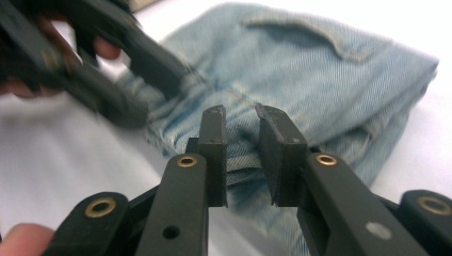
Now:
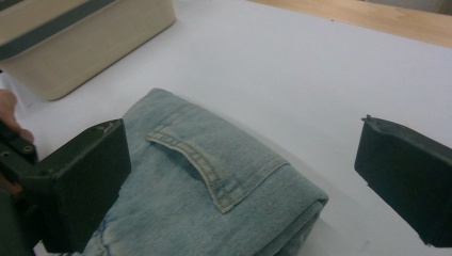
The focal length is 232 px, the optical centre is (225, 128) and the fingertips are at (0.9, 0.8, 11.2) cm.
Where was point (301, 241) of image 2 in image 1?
[409, 113]
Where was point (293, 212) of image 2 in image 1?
[422, 66]
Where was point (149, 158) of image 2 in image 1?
[248, 40]
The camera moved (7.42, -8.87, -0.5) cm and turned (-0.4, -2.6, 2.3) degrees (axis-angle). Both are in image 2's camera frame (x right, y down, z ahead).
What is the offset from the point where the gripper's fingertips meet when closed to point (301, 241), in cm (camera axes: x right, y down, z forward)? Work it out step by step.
Same point in image 1: (409, 113)
Lens distortion: small
Corrected for the turn = (409, 113) rotated by (0.4, 2.6, -2.3) degrees = (426, 103)
Disparity in y = 103 - 241 = -138 px
Pixels from centre = 103 - 128 = -25 px
Depth = (focal length * move down - pixels from centre * move ahead) / disparity = (232 * (-8.87) - (-25) * (-0.5)) / (-138) = (-2057.84 - 12.5) / (-138) = -2070.34 / (-138) = 15.0 cm
Right of the camera = (x - centre x) * depth / focal length = (301 - 225) * 15.0 / 232 = 4.9 cm
Down from the camera = (y - centre y) * depth / focal length = (241 - 128) * 15.0 / 232 = 7.3 cm
From the fingertips = (right, down, depth) - fingertips = (4.9, 7.3, 15.0) - (0.9, 0.8, 11.2) = (4.0, 6.5, 3.8) cm
Between the fingers? no
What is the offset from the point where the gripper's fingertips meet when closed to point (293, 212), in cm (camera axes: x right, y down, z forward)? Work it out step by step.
Same point in image 1: (422, 66)
Lens distortion: small
Corrected for the turn = (422, 66) rotated by (0.4, 2.6, -2.3) degrees = (438, 53)
Disparity in y = 53 - 212 = -159 px
Pixels from centre = 53 - 128 = -75 px
Depth = (focal length * move down - pixels from centre * move ahead) / disparity = (232 * (-8.87) - (-75) * (-0.5)) / (-159) = (-2057.84 - 37.5) / (-159) = -2095.34 / (-159) = 13.2 cm
Right of the camera = (x - centre x) * depth / focal length = (293 - 225) * 13.2 / 232 = 3.9 cm
Down from the camera = (y - centre y) * depth / focal length = (212 - 128) * 13.2 / 232 = 4.8 cm
From the fingertips = (right, down, depth) - fingertips = (3.9, 4.8, 13.2) - (0.9, 0.8, 11.2) = (3.0, 4.0, 2.0) cm
Between the fingers? no
